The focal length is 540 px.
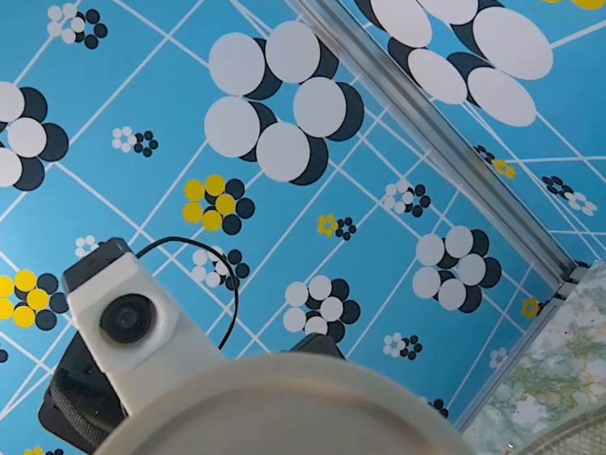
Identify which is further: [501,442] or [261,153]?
[261,153]

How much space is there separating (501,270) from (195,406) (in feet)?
2.83

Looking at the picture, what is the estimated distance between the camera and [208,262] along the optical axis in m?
0.78

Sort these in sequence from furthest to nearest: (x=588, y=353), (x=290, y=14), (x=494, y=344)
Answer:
(x=494, y=344), (x=290, y=14), (x=588, y=353)

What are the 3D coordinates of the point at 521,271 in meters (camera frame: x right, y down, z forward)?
(0.347, 0.070, 0.895)

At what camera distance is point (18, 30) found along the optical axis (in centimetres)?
70.5

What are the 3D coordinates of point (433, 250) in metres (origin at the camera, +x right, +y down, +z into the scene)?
(0.198, 0.037, 0.854)

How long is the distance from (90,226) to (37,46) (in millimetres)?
233

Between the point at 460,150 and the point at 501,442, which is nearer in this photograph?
the point at 501,442

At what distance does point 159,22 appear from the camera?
743 millimetres

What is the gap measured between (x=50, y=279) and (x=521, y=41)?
64.3cm

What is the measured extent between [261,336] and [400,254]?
0.24 meters

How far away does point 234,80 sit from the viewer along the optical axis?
769mm

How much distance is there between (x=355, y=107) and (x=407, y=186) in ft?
0.45

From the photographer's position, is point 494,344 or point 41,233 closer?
point 41,233

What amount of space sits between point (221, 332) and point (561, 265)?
52.6 cm

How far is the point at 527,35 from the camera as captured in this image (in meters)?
0.57

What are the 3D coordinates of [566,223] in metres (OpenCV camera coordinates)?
(0.361, -0.002, 0.781)

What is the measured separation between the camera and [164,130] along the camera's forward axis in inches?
29.65

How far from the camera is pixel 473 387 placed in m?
0.89

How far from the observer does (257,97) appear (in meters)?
0.78

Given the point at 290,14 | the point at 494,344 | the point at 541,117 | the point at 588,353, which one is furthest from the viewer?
the point at 494,344

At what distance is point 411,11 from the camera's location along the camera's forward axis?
0.67 m
